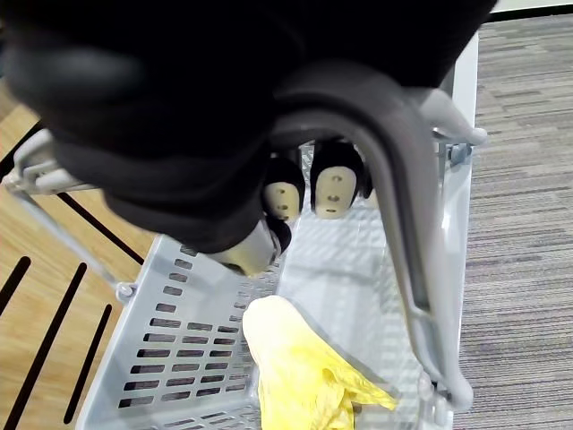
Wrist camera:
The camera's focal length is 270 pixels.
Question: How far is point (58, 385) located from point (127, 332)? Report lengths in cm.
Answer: approximately 33.5 centimeters

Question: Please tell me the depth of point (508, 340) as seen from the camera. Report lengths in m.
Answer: approximately 0.558 meters

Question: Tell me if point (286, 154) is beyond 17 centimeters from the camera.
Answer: no

